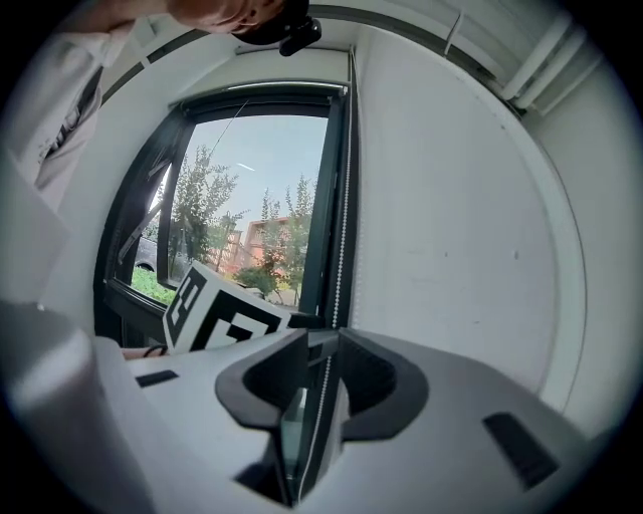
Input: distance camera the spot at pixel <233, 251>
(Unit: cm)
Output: 48cm.
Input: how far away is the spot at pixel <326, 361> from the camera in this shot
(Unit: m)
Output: 0.20m.
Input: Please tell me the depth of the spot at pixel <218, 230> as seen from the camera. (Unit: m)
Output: 0.48m.
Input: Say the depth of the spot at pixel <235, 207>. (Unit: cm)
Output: 48cm.
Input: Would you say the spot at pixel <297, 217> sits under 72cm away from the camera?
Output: Yes.
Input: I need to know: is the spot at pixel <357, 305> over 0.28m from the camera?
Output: No.
